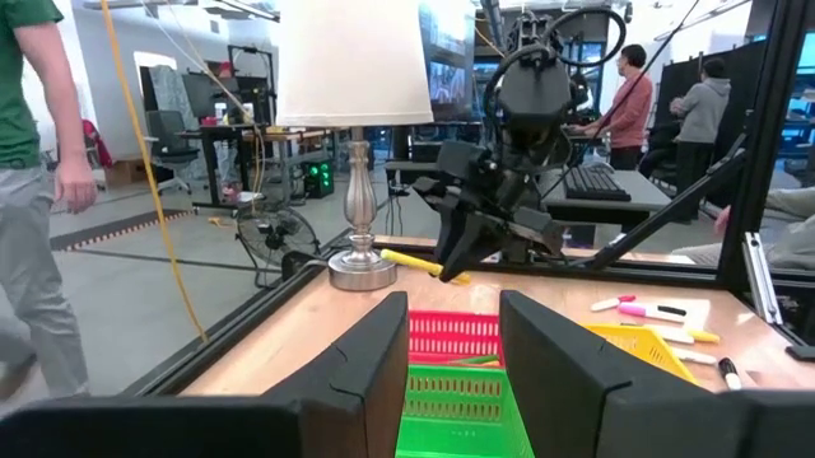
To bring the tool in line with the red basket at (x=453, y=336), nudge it right.
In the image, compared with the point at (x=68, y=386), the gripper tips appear higher.
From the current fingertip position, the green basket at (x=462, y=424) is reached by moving 4.1 centimetres to the right, 26.3 centimetres down and 22.3 centimetres forward.
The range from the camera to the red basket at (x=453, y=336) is 53.4 centimetres.
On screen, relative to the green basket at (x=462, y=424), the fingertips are higher.
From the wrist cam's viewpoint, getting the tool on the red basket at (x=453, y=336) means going down.
